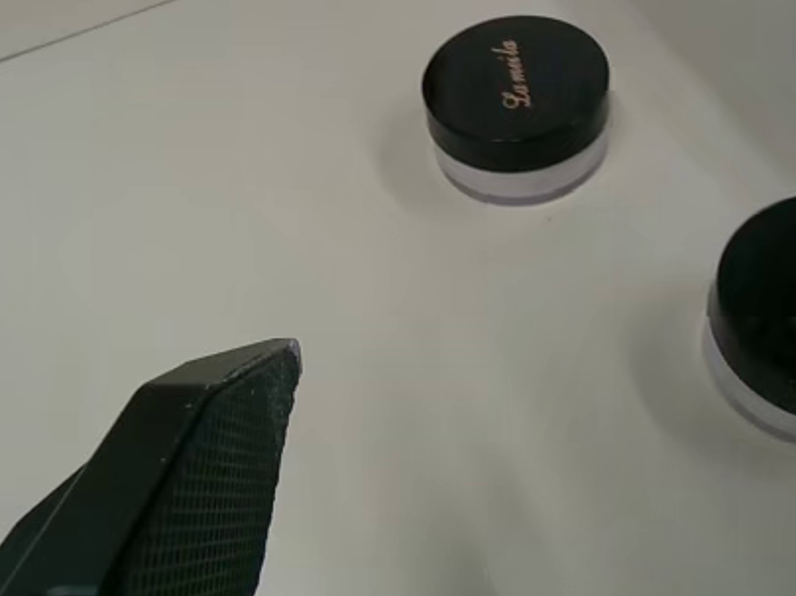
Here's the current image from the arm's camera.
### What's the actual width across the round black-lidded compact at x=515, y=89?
The round black-lidded compact at x=515, y=89: about 4.8 centimetres.

